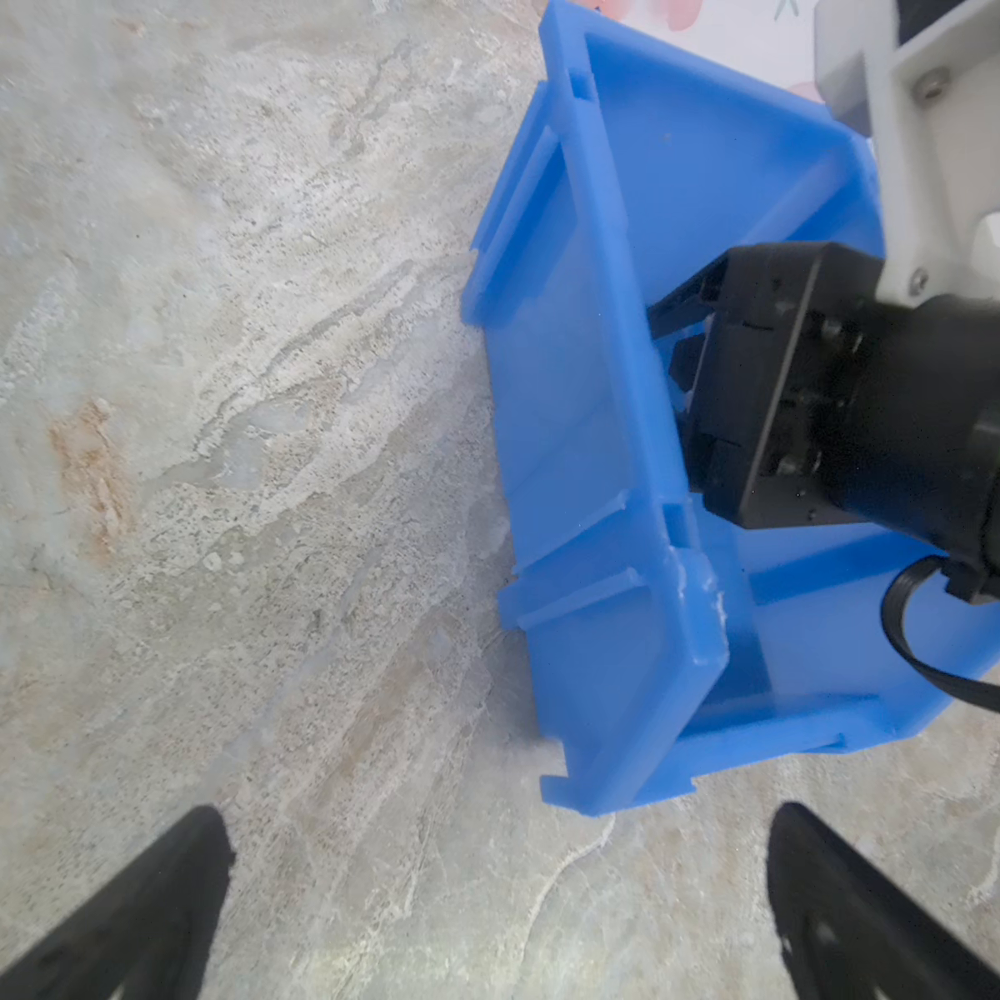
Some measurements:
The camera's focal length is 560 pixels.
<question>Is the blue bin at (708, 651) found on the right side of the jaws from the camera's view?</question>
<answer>yep</answer>
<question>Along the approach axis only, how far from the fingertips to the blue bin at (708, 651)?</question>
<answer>4.0 cm</answer>
